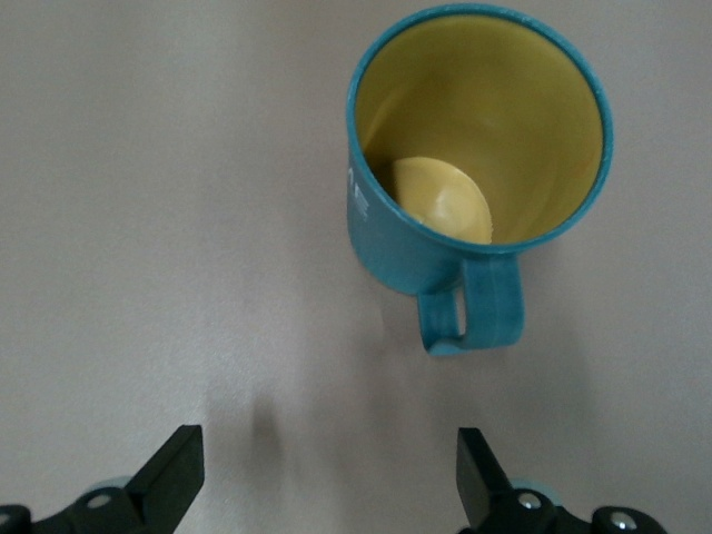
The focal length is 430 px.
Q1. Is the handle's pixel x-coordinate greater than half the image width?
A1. Yes.

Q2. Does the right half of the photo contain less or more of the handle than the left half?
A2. More.

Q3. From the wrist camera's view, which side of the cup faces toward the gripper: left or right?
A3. Left.

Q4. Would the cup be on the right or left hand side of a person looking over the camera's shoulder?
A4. Right.

